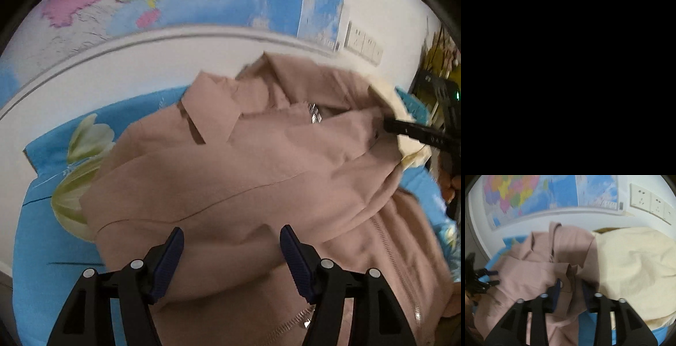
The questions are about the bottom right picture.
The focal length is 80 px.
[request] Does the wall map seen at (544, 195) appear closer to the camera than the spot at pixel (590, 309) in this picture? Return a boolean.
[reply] false
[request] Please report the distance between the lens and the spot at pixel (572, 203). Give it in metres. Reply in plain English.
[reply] The spot at pixel (572, 203) lies at roughly 0.239 m from the camera.
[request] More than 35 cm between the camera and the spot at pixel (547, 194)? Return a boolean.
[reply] false
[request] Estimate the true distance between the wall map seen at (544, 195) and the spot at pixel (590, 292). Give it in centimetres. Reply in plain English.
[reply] The segment joining the wall map seen at (544, 195) and the spot at pixel (590, 292) has a length of 34.3 cm.
